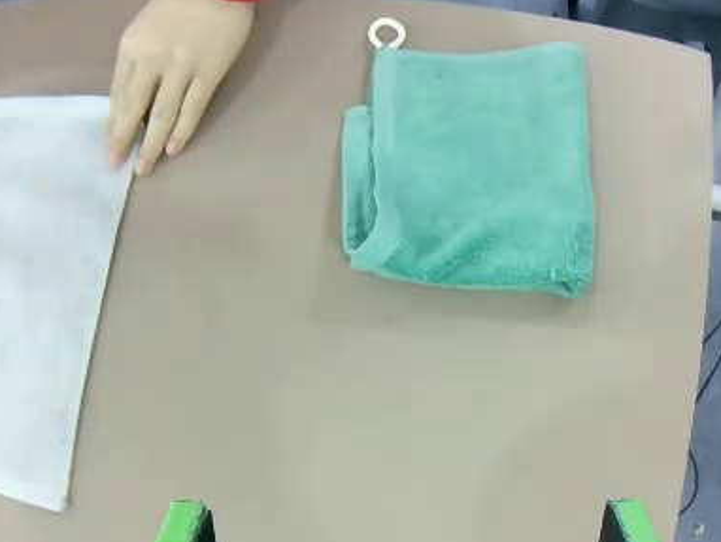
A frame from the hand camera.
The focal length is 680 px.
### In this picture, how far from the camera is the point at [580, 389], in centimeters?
44.8 centimeters.

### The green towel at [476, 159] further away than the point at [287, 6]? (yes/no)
No.

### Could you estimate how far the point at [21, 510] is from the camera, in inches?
18.7 inches.

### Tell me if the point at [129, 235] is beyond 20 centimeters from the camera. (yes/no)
Yes.

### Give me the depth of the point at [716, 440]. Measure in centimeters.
124.8 centimeters.

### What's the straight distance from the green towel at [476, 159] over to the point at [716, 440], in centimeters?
109.3 centimeters.

